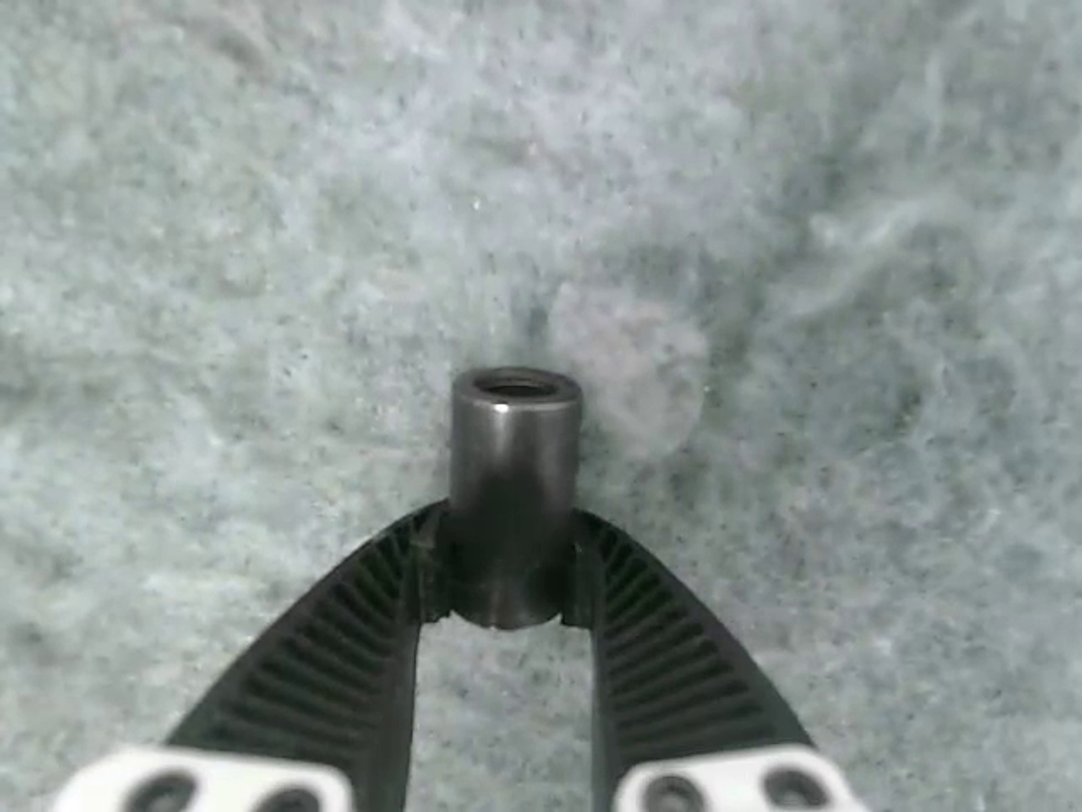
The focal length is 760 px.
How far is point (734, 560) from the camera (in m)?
0.133
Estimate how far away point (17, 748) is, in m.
0.134
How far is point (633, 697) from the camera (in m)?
0.088
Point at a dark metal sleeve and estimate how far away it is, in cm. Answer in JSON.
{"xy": [516, 415], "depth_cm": 10.8}
